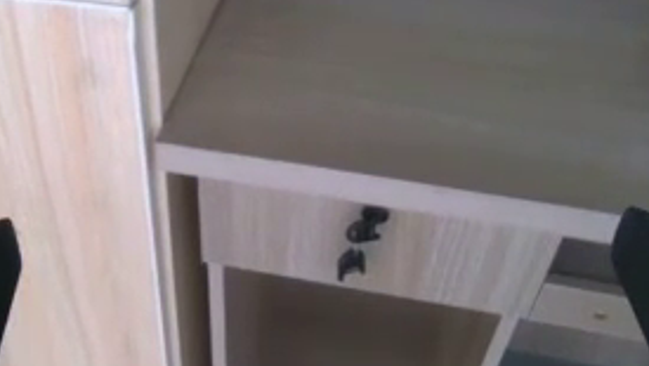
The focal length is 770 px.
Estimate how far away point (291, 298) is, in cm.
119.1
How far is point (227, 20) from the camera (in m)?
0.693
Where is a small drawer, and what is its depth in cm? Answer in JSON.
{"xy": [442, 260], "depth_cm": 63.1}
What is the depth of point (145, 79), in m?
0.557
